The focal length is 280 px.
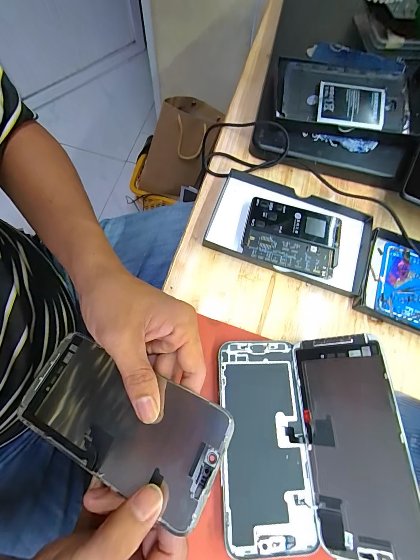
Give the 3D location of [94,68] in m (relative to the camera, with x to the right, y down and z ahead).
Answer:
(-0.576, -1.057, 1.379)

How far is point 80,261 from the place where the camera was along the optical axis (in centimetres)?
21.7

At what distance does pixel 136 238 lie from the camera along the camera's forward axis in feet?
1.445

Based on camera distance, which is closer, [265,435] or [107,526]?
[107,526]

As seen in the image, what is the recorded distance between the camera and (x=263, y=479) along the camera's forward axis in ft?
0.746

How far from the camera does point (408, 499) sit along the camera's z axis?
19.1cm

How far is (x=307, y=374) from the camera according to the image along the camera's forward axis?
0.250m

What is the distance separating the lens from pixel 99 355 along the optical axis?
0.359 meters

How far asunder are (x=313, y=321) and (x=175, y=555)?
218mm

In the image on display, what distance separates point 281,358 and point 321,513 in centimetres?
12.0

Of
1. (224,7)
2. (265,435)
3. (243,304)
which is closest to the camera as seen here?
(265,435)

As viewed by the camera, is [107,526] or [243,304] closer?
[107,526]

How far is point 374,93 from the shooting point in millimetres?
328

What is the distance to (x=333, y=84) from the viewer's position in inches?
13.01

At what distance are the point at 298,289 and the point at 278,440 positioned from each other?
0.485 feet

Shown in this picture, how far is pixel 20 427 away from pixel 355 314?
0.413 m

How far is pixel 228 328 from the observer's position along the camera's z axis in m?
0.274

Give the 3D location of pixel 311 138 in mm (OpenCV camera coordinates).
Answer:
(126, -176, 343)

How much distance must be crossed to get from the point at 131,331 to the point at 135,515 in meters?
0.105

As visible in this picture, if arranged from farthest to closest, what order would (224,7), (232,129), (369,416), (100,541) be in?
(224,7) → (232,129) → (369,416) → (100,541)

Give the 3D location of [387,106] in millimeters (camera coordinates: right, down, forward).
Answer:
(217, -212, 336)

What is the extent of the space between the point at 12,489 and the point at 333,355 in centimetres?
42.7
